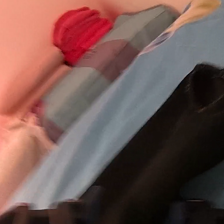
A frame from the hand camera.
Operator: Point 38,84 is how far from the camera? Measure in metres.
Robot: I'd say 1.130m.
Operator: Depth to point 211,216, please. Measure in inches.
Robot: It's about 2.8in away.
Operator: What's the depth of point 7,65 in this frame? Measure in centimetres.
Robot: Point 7,65 sits about 126.7cm away.
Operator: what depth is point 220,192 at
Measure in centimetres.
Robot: Close to 11.1cm.
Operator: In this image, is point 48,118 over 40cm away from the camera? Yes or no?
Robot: yes
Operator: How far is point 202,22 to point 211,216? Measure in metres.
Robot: I'd say 0.295m.
